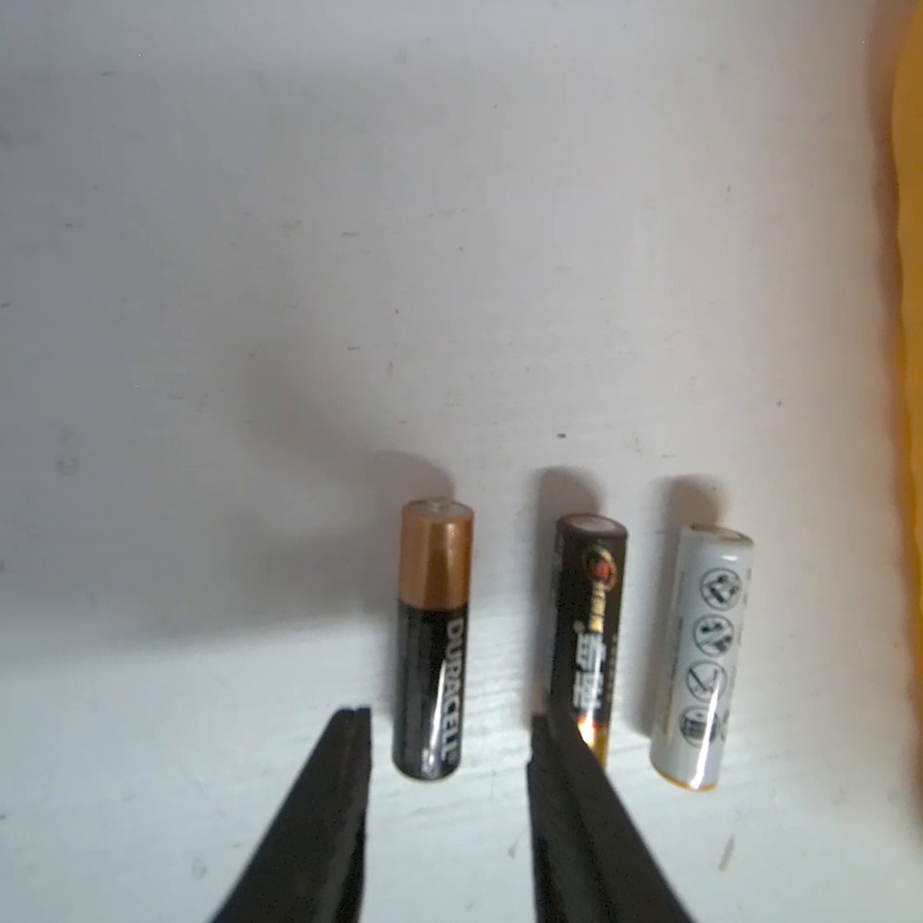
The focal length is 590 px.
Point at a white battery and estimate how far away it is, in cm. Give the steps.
Location: (712, 558)
Edges: (683, 786), (718, 528)
Span in pixels = √((718 − 683)² + (786 − 528)²) = 260 px
Real span ≈ 5.0 cm
Distance = focal length × real span / span in pixels = 590 × 5.0 / 260 = 11.3 cm
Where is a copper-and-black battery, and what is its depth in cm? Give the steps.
Location: (437, 529)
Edges: (424, 780), (438, 498)
Span in pixels = √((438 − 424)² + (780 − 498)²) = 282 px
Real span ≈ 5.1 cm
Distance = focal length × real span / span in pixels = 590 × 5.1 / 282 = 10.7 cm
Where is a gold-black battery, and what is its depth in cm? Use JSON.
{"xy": [589, 555], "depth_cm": 11.3}
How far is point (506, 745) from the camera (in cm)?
12.9
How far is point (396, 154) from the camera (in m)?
0.111
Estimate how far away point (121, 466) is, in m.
0.111
